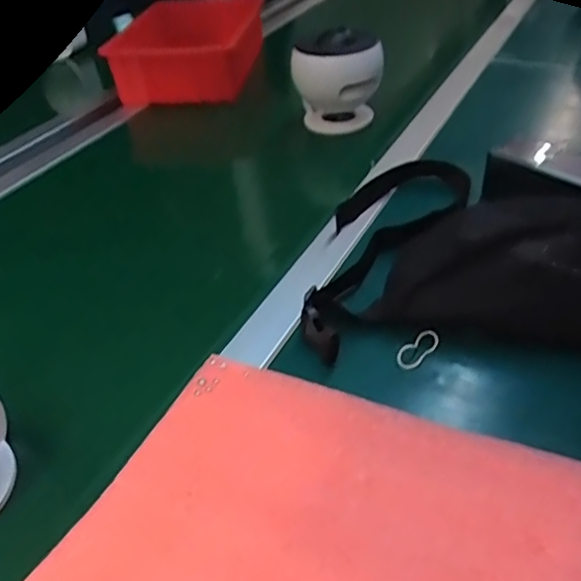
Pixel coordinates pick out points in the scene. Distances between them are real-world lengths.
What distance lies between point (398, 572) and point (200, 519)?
116 mm

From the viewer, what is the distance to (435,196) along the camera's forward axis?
0.647 metres

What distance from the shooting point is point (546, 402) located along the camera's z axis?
0.414 meters

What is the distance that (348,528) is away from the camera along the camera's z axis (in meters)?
0.327

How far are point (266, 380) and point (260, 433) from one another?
1.95 inches

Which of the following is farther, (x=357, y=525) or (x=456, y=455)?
(x=456, y=455)

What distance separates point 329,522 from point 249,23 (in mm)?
852

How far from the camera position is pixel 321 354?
17.50 inches

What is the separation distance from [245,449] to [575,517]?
0.197 metres

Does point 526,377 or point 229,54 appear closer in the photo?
point 526,377

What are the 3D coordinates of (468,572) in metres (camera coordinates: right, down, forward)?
(0.095, 0.151, 0.308)

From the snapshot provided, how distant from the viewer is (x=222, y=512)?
1.118 feet

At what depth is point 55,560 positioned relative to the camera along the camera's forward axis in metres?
0.328

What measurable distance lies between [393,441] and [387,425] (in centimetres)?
1.2

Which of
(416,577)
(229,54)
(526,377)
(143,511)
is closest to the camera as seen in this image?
(416,577)

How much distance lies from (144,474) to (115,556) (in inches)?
2.14

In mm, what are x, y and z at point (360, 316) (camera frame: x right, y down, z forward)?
(59, 22, 484)

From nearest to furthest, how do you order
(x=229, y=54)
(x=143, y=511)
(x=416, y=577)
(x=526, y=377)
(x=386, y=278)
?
(x=416, y=577) < (x=143, y=511) < (x=526, y=377) < (x=386, y=278) < (x=229, y=54)

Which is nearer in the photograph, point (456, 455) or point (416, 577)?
point (416, 577)

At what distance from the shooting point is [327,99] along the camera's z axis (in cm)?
76.2

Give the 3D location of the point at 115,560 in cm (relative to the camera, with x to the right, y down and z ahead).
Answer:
(-9.9, 15.2, 32.4)

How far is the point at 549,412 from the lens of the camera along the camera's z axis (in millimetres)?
410

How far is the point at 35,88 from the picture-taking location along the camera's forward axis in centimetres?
128.4
